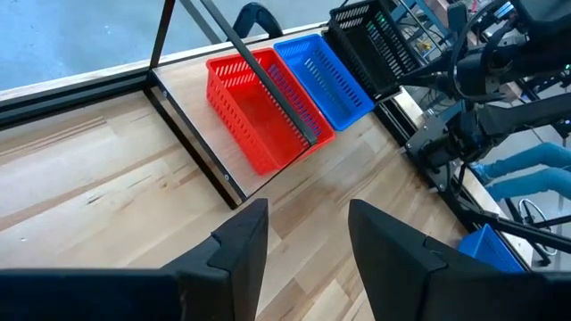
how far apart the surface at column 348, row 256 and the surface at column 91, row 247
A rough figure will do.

Around 33 cm.

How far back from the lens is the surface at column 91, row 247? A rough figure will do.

Close to 29 cm.

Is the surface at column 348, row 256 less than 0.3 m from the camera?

no

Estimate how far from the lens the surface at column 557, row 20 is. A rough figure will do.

Depth: 33 cm.

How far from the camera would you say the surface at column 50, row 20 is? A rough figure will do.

Estimated at 127 cm.

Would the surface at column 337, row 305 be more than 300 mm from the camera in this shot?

yes

